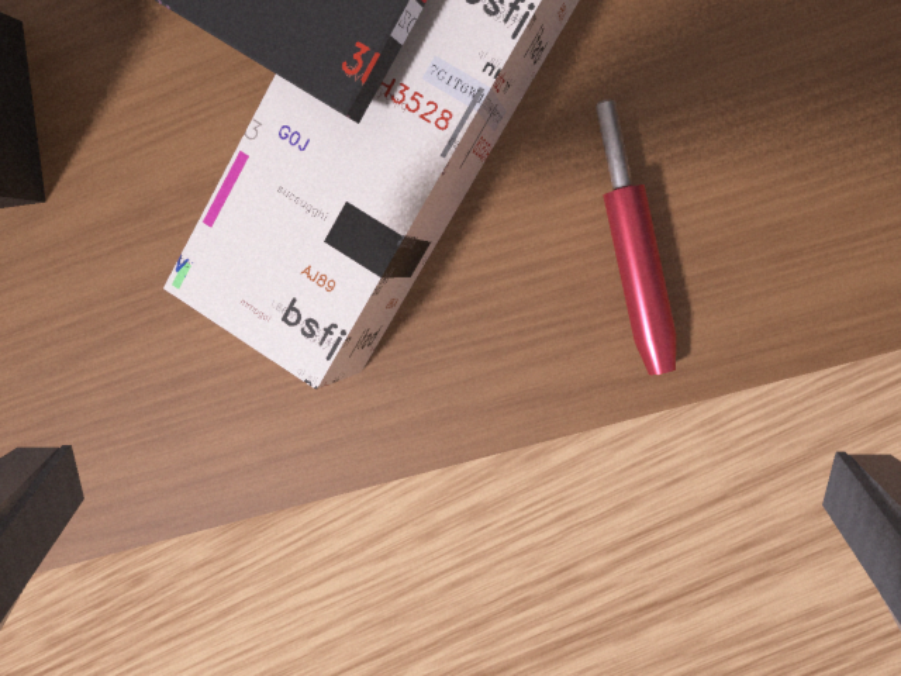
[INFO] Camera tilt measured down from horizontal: 78°
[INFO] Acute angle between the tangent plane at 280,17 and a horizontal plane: 15°
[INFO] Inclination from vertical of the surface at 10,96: 0°
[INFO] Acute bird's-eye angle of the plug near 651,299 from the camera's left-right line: 77°
